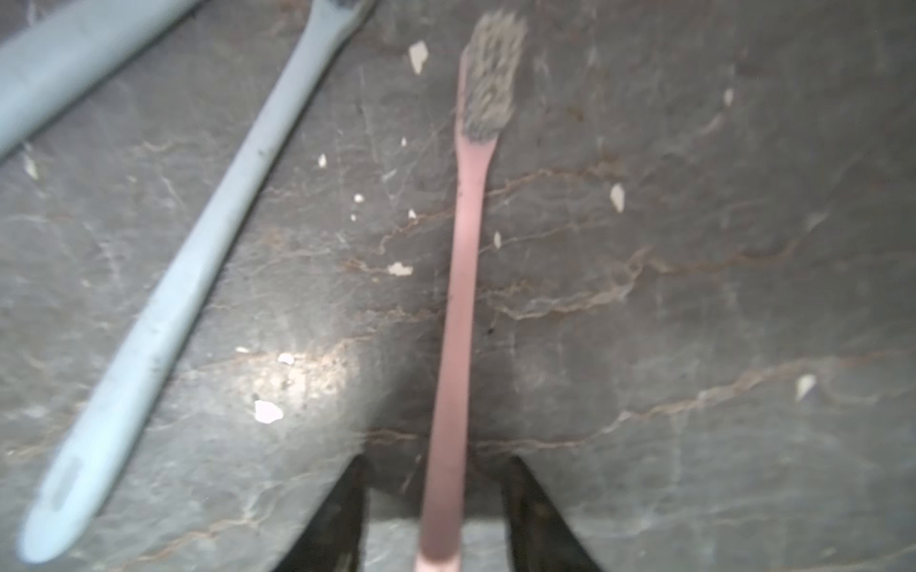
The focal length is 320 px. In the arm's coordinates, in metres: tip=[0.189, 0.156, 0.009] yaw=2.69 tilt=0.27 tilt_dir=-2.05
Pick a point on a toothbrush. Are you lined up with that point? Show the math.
Toothbrush: at (93, 451)
Spot straight below the gripper: (443, 469)
Gap right in the image ≈ -0.098 m
Gap up in the image ≈ 0.007 m
Image right, in the arm's axes = (cos(yaw), sin(yaw)) = (cos(2.69), sin(2.69)) = (-0.900, 0.436)
Image up, in the arm's axes = (-sin(yaw), cos(yaw)) = (-0.436, -0.900)
Move = gap right × image right + gap up × image up = -0.098 × (-0.900, 0.436) + 0.007 × (-0.436, -0.900) = (0.085, -0.049) m
Goal = tip + move = (0.189, 0.156) + (0.085, -0.049) = (0.274, 0.107) m
Length of the move = √(0.085² + (-0.049)²) = 0.098 m
Lined up (within 0.02 m)? 0.098 ≥ 0.02, so no
